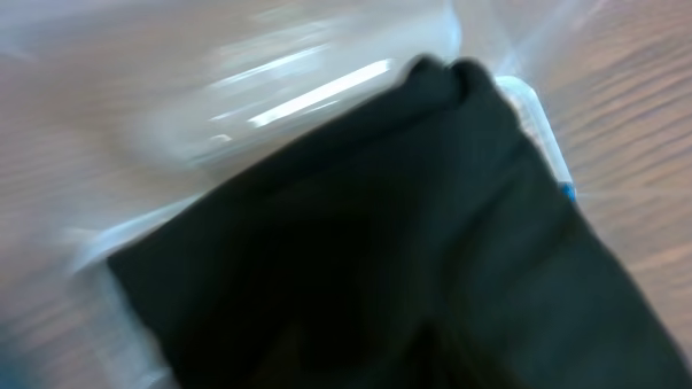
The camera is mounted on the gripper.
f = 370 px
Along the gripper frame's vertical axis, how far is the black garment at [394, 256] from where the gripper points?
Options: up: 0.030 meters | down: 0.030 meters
down: 0.030 meters
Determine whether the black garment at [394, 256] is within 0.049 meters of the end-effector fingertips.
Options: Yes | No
No
